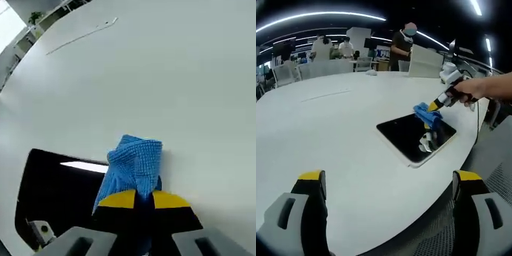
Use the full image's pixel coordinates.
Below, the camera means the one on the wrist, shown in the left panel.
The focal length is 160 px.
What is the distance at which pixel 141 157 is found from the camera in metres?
0.11

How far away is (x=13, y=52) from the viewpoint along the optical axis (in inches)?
135.45

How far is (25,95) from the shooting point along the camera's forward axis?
38.3 centimetres

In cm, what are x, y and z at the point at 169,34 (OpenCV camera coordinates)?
(7.3, -16.6, 23.4)

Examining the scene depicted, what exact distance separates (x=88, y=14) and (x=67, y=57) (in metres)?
0.36

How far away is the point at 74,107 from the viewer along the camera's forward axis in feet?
0.79

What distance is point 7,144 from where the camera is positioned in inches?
12.26

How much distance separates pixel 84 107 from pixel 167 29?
20.9cm

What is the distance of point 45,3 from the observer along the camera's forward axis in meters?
3.33

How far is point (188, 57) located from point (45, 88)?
31.7 cm

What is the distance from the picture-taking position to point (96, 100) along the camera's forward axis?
0.736 feet

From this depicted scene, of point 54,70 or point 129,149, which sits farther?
point 54,70

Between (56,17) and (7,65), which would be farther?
(7,65)

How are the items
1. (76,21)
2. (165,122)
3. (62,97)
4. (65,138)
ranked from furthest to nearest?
(76,21), (62,97), (65,138), (165,122)

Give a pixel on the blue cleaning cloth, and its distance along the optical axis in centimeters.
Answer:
[132, 163], 11.6 centimeters

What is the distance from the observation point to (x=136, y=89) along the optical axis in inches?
7.94

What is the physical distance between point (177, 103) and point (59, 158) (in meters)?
0.17

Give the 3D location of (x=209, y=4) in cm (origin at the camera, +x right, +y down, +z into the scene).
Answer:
(19.0, -29.1, 24.4)
